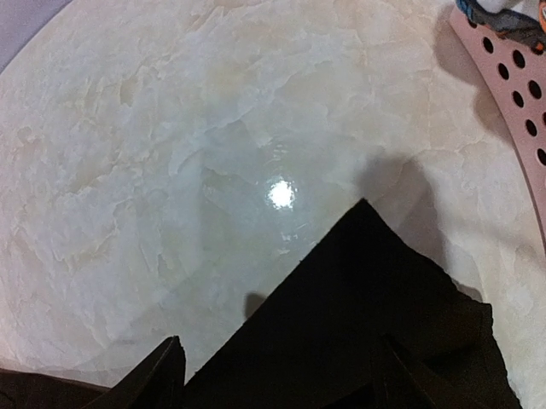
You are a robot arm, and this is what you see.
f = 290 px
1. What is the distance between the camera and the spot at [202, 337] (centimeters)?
Around 15.4 centimetres
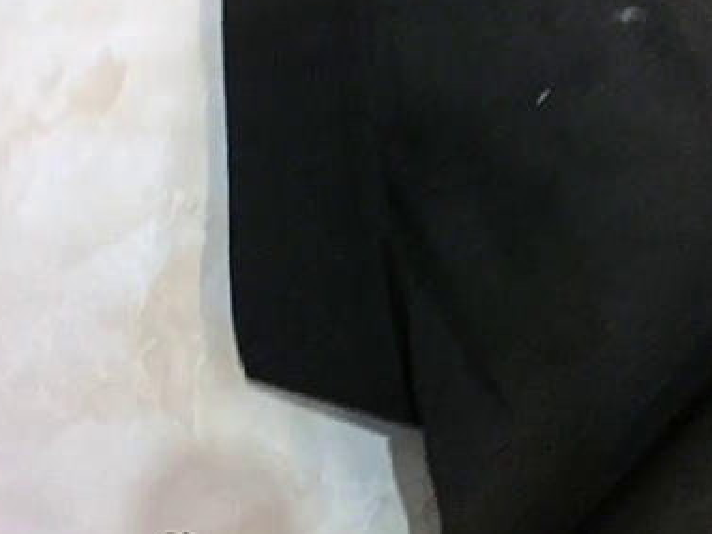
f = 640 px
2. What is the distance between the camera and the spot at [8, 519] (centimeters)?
Around 14.0 centimetres
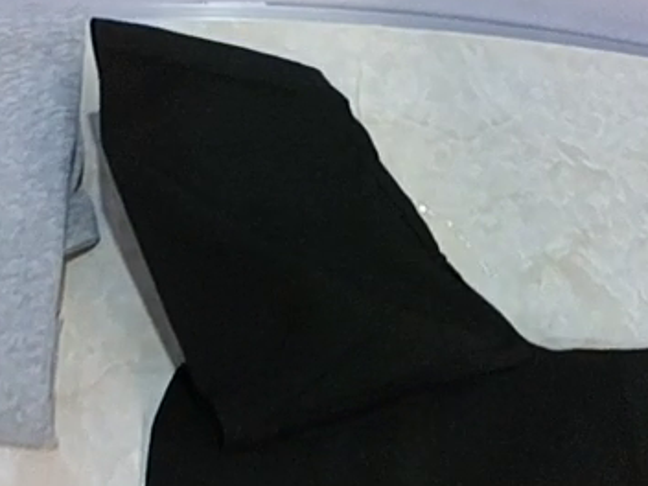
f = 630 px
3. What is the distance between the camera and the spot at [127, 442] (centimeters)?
Around 29.2 centimetres
